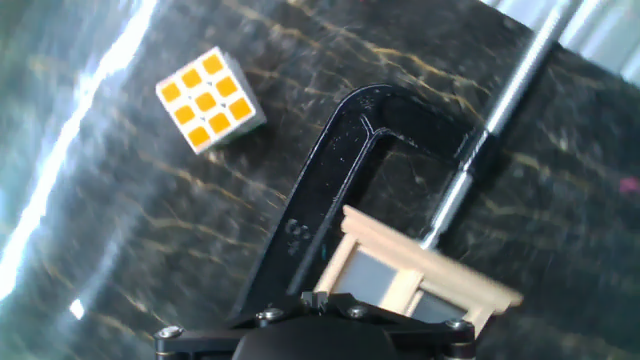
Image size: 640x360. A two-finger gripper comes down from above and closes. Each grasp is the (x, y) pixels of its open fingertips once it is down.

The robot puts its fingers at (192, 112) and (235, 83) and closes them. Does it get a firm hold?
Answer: No

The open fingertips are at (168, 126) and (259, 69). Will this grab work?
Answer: Yes

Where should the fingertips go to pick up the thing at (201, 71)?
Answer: [[177, 130], [259, 78]]

